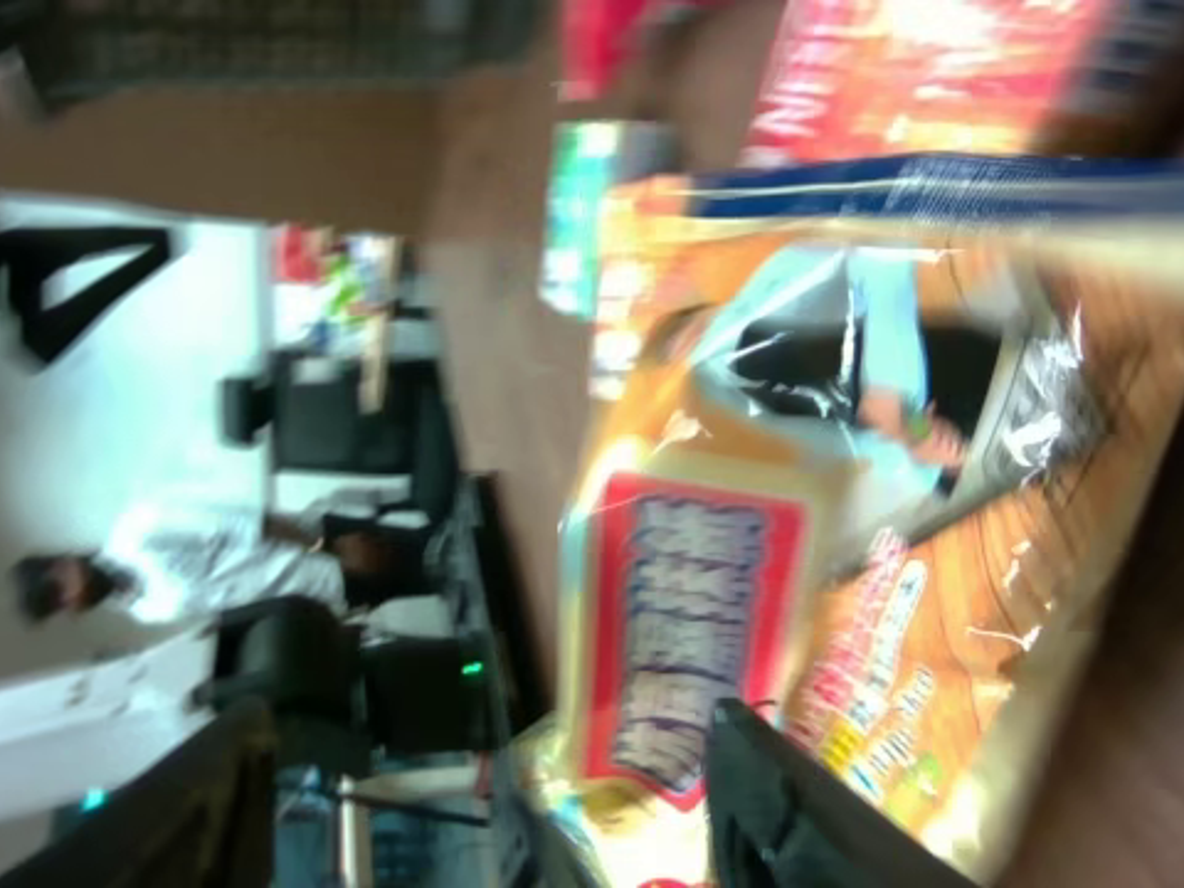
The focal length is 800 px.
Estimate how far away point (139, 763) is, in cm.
38.4
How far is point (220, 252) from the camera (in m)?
2.851
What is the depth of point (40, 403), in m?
2.940
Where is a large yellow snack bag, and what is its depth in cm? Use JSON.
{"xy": [911, 331], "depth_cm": 12.7}
